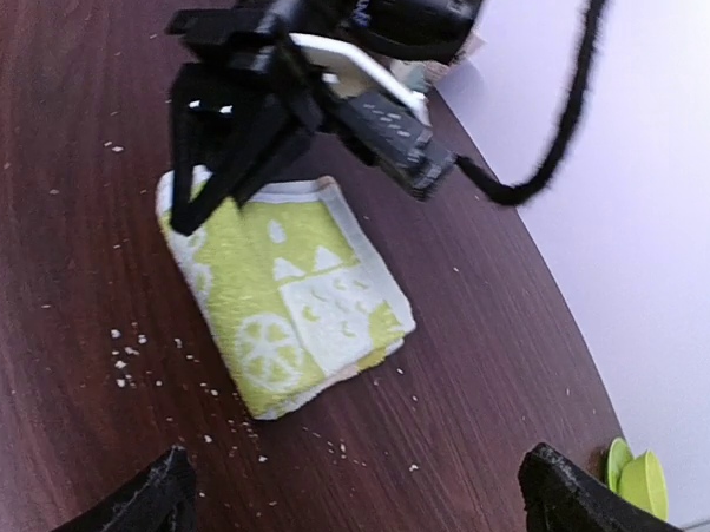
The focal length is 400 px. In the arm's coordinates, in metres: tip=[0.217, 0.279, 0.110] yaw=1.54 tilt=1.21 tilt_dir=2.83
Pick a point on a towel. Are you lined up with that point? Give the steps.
Towel: pixel (304, 307)
Spot straight below the gripper: (228, 497)
Gap right in the image ≈ 0.022 m
Gap up in the image ≈ 0.103 m
Image right, in the arm's axes = (cos(yaw), sin(yaw)) = (cos(1.54), sin(1.54)) = (0.031, 1.000)
Image up, in the arm's axes = (-sin(yaw), cos(yaw)) = (-1.000, 0.031)
Move = gap right × image right + gap up × image up = 0.022 × (0.031, 1.000) + 0.103 × (-1.000, 0.031) = (-0.102, 0.025) m
Goal = tip + move = (0.217, 0.279) + (-0.102, 0.025) = (0.115, 0.304) m
Distance to move = √((-0.102)² + 0.025²) = 0.105 m
Lined up (within 0.02 m)? 0.105 ≥ 0.02, so no
